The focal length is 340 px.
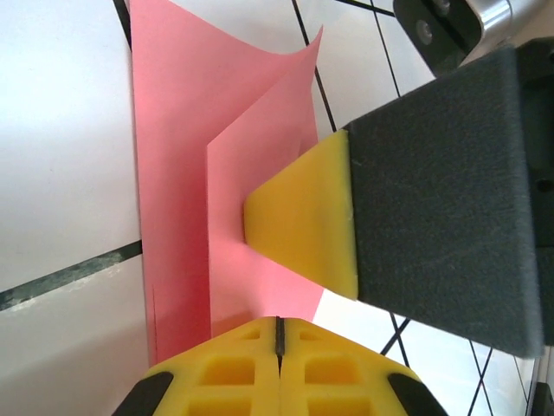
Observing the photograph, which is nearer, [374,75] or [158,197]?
[158,197]

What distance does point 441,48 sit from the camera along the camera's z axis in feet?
0.44

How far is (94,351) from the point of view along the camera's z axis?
0.09 meters

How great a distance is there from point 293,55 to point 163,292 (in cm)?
12.9

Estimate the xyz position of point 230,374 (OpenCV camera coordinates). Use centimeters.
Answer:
(-1.0, 3.5, 7.3)

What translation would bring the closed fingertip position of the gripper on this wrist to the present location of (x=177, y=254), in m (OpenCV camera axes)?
(-0.032, -0.020, 0.015)

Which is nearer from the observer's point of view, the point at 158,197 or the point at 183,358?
the point at 183,358

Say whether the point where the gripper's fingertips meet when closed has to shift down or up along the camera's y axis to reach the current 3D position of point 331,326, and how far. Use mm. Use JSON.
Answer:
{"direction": "down", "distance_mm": 19}

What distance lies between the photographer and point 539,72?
69 millimetres

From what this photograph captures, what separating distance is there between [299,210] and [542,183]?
0.05m

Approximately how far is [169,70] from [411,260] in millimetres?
100

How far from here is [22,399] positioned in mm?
77

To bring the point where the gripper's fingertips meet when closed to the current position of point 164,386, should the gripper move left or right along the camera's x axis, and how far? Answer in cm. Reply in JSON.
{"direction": "left", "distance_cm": 2.1}

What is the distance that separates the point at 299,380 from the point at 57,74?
0.10 meters

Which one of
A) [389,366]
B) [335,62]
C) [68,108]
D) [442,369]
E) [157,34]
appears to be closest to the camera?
[389,366]

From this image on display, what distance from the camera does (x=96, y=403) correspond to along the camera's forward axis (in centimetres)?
8.7

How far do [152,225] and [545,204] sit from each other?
0.10 meters

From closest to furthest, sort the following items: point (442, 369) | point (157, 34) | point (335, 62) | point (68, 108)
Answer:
point (68, 108), point (157, 34), point (335, 62), point (442, 369)

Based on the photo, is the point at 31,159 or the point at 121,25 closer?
the point at 31,159

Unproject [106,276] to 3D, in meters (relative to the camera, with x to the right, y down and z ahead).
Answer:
(-0.046, 0.018, 0.094)

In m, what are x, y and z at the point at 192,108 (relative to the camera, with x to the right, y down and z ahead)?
(-0.030, -0.036, 0.123)

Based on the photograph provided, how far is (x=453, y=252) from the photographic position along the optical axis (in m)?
0.06

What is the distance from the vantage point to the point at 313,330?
0.08 meters

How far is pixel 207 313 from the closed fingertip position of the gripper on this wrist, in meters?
0.03

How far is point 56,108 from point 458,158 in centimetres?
9.9

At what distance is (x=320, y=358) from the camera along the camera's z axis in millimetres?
70

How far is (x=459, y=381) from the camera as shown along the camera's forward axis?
0.24m
